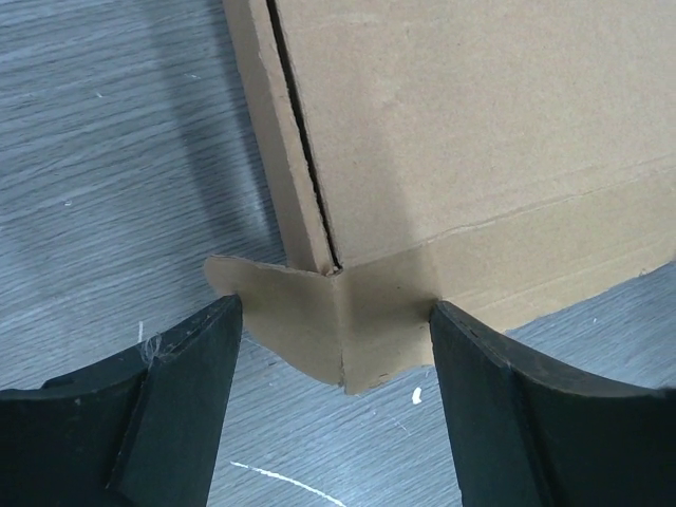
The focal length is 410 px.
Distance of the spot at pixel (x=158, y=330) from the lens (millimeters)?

roughly 172 mm

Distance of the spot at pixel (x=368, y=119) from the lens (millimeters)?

roughly 129 mm

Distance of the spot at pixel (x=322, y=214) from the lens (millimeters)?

roughly 126 mm

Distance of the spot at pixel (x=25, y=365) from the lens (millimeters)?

roughly 159 mm

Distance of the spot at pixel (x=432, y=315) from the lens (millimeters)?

roughly 148 mm

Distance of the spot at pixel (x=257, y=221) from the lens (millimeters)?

roughly 179 mm

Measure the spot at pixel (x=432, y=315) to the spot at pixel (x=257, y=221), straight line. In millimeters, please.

roughly 83 mm

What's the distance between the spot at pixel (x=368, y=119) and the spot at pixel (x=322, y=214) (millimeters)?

roughly 33 mm

